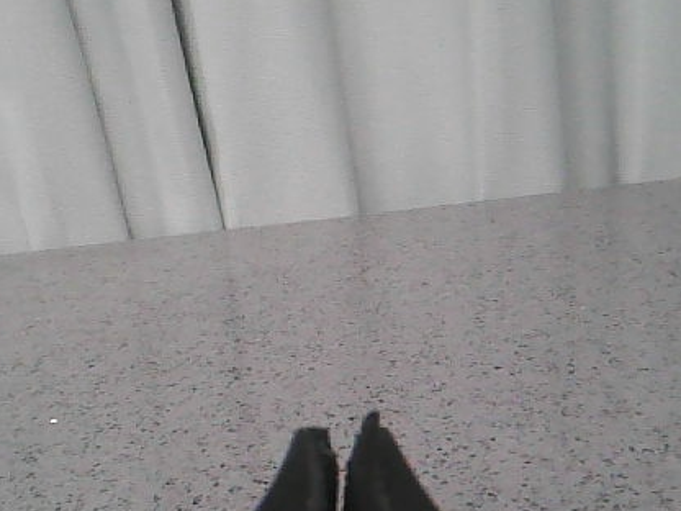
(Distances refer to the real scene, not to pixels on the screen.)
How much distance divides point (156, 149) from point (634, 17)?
0.35m

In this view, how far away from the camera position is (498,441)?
30.4 cm

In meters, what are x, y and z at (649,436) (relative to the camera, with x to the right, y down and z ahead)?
(0.113, 0.066, 0.297)

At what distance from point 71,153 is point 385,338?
31.5 cm

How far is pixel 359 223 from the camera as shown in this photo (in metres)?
0.59

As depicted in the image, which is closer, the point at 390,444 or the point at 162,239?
the point at 390,444

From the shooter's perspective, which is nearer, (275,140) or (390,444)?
(390,444)

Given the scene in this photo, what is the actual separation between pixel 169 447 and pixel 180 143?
0.31m

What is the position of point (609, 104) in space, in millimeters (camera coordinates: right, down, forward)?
(199, -112, 599)

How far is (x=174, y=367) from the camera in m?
0.40

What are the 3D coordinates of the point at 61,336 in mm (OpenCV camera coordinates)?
(-156, 45, 453)

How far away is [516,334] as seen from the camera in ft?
1.28

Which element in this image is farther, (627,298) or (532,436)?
(627,298)

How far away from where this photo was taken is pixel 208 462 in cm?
31.3

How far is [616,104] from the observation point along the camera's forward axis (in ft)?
1.95

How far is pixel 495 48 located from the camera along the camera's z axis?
1.858 feet

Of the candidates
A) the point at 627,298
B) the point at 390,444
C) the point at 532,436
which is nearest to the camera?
the point at 390,444

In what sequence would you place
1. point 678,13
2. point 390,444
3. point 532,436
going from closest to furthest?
point 390,444
point 532,436
point 678,13

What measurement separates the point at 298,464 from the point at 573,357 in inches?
11.15

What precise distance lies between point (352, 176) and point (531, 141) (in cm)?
13.5

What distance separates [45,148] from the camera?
595 mm

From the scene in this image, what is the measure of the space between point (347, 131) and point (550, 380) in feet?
1.05

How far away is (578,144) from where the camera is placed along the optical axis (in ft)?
2.01
